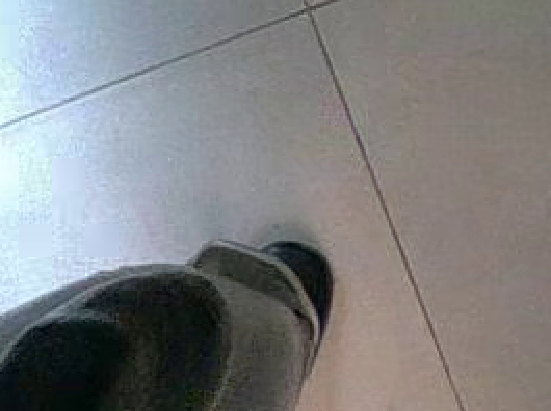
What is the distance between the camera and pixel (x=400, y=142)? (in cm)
Approximately 59.8 centimeters.

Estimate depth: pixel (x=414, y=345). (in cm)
Depth: 60.9 centimeters.

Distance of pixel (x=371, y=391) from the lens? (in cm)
About 61.6 centimeters from the camera.

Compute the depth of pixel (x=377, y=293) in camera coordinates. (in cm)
Pixel (x=377, y=293) sits about 61.0 centimeters away.

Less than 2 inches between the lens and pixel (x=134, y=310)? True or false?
False.

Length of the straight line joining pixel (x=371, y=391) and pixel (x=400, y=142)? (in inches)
Straight line: 7.3 inches.

